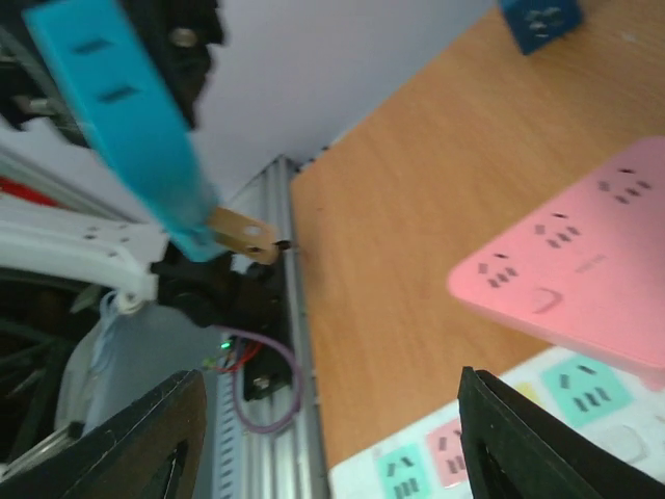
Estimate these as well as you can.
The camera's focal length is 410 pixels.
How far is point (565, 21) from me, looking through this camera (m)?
It's roughly 0.387 meters from the lens.

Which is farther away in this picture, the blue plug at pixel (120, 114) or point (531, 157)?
I think point (531, 157).

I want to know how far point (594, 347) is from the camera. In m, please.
That's 0.203 meters.

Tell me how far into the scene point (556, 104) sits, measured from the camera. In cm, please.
Around 36.4 centimeters.

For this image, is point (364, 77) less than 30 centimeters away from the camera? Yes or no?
no

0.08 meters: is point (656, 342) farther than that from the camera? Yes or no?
yes

